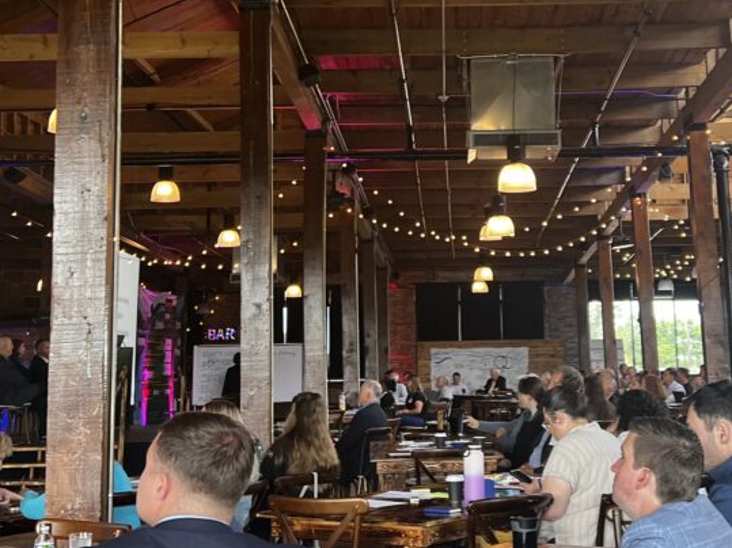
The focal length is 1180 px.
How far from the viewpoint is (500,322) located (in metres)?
31.5

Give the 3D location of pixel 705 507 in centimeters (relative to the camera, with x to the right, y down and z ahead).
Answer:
(82, 56, 287)

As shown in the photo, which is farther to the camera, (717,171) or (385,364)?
(385,364)

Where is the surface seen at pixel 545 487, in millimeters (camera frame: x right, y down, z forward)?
(805, 947, 5349)

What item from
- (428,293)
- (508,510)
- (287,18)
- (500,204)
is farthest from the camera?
(428,293)

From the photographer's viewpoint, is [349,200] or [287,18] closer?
[287,18]

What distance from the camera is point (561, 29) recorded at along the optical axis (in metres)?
11.2

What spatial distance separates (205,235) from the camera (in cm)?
2304

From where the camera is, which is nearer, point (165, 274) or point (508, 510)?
point (508, 510)

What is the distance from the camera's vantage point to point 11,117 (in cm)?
1419

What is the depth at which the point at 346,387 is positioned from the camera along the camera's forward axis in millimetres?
17589

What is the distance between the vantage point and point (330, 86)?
41.8 feet

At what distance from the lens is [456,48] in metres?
11.3

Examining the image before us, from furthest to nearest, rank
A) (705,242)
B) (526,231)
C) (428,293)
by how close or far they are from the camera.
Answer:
1. (428,293)
2. (526,231)
3. (705,242)

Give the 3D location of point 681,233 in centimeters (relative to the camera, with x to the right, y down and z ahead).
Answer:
(680, -86, 2509)

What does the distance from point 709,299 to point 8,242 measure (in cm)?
1266

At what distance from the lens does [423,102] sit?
13567mm

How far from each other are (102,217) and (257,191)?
4.12 m

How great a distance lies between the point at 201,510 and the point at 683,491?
1.24 meters

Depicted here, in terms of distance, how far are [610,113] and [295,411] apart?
8.29 metres

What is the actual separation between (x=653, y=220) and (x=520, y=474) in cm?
1528

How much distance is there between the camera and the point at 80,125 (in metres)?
4.52

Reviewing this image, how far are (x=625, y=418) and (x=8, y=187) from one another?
32.2 feet
